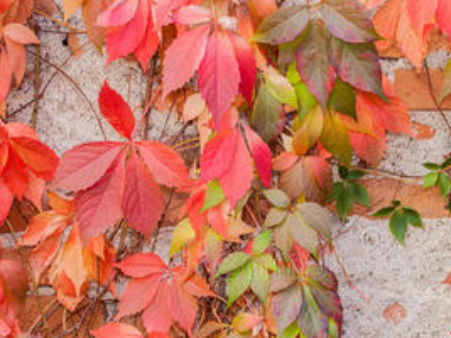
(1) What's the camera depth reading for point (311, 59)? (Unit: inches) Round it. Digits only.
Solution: 36
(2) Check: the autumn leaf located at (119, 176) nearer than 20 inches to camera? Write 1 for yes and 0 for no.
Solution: 0
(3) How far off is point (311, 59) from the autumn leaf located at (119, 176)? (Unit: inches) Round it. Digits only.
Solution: 7
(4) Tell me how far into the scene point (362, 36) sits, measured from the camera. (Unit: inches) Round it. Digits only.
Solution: 35
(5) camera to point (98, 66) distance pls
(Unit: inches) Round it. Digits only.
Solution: 40
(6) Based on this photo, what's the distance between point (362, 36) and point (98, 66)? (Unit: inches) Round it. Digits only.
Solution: 10
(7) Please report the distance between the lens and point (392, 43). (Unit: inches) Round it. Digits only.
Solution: 39
